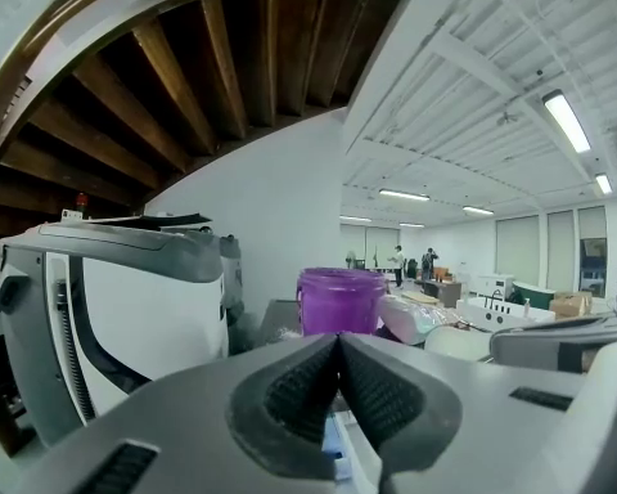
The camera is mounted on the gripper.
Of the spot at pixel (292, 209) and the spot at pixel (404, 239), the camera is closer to the spot at pixel (292, 209).
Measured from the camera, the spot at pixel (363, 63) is 1.14 meters away.
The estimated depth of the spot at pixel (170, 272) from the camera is 0.37 meters.
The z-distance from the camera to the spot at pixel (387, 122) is 1.91 meters.
